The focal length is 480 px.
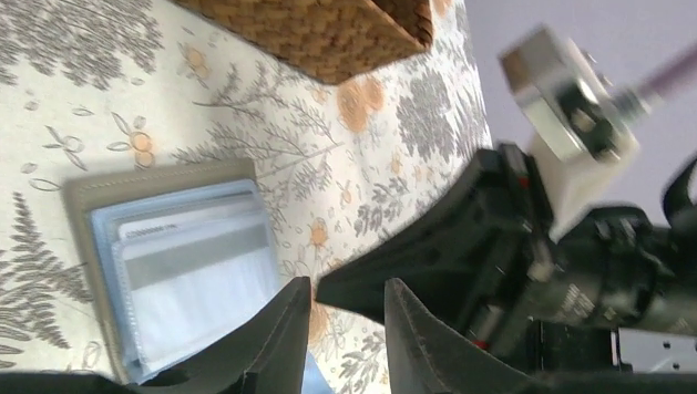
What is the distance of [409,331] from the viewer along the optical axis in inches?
3.77

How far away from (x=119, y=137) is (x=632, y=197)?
2.236 ft

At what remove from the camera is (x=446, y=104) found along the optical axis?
1.861 feet

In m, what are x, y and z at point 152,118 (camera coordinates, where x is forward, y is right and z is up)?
(0.229, -0.093, 0.037)

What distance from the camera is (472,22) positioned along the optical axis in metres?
0.709

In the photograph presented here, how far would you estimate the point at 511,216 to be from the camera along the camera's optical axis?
0.202 m

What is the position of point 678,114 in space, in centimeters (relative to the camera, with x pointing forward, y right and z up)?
(61.9, 43.3, 10.8)

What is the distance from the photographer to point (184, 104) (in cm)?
24.6

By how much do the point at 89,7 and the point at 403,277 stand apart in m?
0.188

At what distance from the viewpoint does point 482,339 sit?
0.233 metres

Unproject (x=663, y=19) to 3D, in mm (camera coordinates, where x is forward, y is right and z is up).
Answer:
(601, 396, 223)

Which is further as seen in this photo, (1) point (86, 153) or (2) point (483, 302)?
(2) point (483, 302)

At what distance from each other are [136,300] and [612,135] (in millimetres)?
197

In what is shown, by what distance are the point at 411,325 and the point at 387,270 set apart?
144mm

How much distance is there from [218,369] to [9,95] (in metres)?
0.161

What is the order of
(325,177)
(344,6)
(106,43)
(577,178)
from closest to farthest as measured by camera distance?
(577,178)
(106,43)
(344,6)
(325,177)

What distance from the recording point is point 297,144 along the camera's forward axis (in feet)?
1.050

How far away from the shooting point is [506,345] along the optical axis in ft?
0.760

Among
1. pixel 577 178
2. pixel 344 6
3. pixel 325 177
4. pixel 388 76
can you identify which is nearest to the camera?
pixel 577 178

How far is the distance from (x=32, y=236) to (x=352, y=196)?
226mm

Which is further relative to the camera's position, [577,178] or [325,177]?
[325,177]

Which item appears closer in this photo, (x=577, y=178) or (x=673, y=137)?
(x=577, y=178)

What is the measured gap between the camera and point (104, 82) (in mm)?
211
